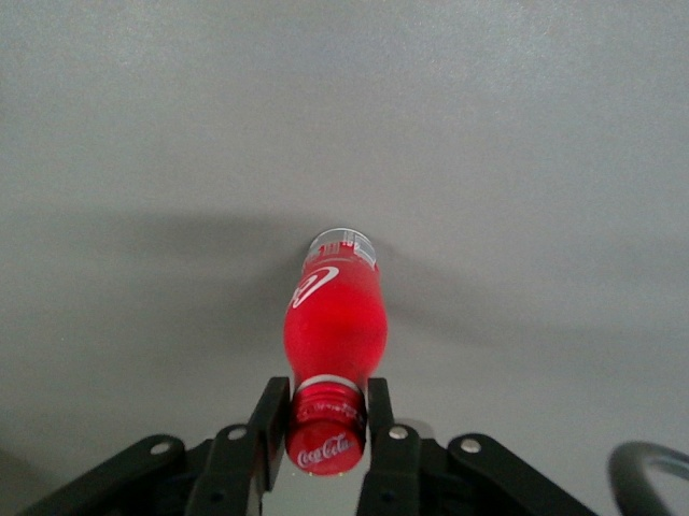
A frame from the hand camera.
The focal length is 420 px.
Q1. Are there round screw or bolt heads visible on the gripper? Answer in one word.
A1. Yes

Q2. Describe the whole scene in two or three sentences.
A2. A red Coca-Cola bottle lies on a plain grey surface with its cap pointing toward the camera. Two black gripper fingers are on either side of the cap end, and soft shadows spread across the surface. Part of a dark, curved cable or tube shows at the lower right.

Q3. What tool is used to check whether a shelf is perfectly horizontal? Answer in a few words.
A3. A spirit level

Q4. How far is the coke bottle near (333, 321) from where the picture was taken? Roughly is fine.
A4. 17 centimeters

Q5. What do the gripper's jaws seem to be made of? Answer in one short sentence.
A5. They seem to be made of black plastic or painted metal.

